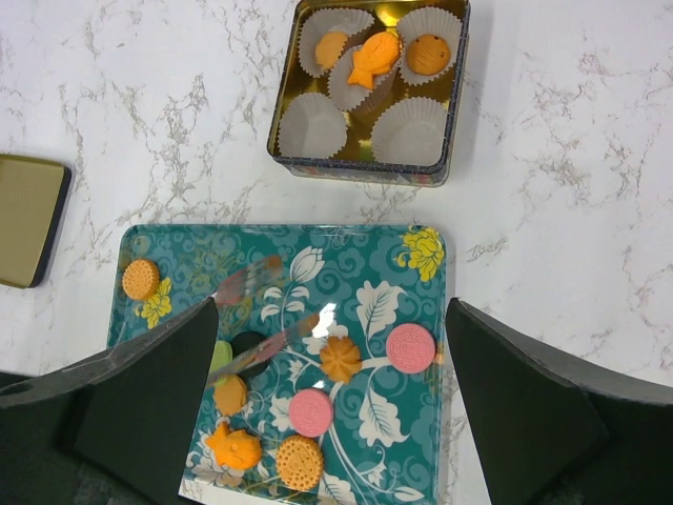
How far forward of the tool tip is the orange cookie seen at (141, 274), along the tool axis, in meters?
0.210
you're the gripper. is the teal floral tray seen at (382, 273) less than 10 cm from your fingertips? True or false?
false
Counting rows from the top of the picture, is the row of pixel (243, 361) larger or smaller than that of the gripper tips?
larger
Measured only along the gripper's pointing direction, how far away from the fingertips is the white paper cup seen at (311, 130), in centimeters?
30.1
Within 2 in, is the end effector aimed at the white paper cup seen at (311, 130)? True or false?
false
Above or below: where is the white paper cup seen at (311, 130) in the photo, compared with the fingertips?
above
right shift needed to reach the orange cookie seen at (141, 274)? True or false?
false
